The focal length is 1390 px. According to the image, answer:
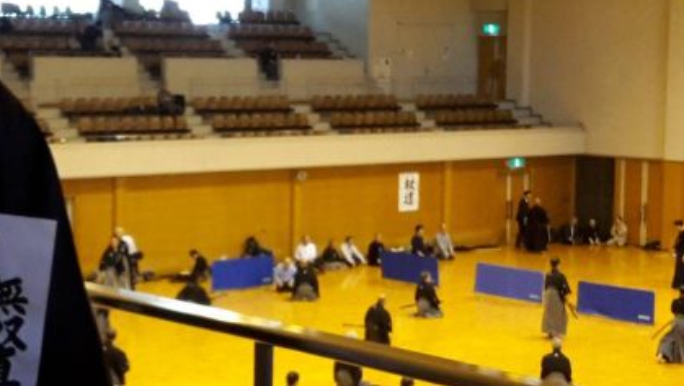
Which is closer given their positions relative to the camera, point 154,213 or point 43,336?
point 43,336

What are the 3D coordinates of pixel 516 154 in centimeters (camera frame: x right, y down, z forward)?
(417, -94, 3424)

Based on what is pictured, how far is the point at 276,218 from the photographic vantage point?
30529 mm

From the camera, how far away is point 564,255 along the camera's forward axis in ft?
108

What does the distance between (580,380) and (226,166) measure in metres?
11.7

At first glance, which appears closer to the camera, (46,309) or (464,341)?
(46,309)

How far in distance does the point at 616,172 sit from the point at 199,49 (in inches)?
423

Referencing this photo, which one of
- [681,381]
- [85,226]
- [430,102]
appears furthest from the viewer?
[430,102]

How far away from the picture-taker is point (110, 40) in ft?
108

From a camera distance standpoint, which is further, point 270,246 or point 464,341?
point 270,246

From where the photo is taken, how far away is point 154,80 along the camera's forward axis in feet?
107

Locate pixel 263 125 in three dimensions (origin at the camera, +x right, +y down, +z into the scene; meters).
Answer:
(-1.75, -1.51, 30.94)

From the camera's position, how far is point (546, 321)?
21795 millimetres

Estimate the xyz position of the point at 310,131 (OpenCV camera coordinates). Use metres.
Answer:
(-0.71, -1.38, 31.29)

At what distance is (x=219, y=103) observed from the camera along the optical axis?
1235 inches

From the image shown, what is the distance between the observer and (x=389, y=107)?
3425 centimetres

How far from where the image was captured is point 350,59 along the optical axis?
117 ft

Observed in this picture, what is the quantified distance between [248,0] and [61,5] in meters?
5.89

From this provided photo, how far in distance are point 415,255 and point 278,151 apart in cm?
451

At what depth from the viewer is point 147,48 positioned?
33.3 m

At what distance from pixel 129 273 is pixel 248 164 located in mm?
6347

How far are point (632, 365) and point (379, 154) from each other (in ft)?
39.6

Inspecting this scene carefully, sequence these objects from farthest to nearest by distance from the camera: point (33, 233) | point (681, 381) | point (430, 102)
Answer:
point (430, 102)
point (681, 381)
point (33, 233)
